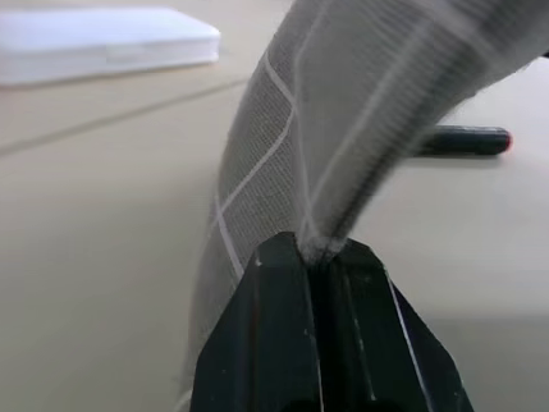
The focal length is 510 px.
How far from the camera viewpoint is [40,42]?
1.027ft

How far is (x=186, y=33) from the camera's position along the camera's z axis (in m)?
0.386

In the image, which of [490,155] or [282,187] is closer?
[282,187]

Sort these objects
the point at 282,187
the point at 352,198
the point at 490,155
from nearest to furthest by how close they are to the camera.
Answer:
the point at 352,198
the point at 282,187
the point at 490,155

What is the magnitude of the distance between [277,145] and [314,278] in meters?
0.047

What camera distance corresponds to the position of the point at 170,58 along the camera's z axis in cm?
38.0

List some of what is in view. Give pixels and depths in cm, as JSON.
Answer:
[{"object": "fabric", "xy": [397, 64], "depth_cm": 7.3}]

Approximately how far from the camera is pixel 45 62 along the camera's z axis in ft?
1.027

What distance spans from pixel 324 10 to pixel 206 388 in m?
0.082

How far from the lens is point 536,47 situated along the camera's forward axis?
7.1 centimetres

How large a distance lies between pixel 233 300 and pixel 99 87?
30.1 cm

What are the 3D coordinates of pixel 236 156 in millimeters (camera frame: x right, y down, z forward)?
(-10, -13, 131)

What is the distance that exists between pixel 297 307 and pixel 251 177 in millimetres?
60

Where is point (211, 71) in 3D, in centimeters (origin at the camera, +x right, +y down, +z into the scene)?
(-5.0, -10.6, 40.0)

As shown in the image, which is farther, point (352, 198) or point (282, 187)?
point (282, 187)

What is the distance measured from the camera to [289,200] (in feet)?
0.342

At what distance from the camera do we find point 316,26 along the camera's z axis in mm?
110

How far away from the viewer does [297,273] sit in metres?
0.071
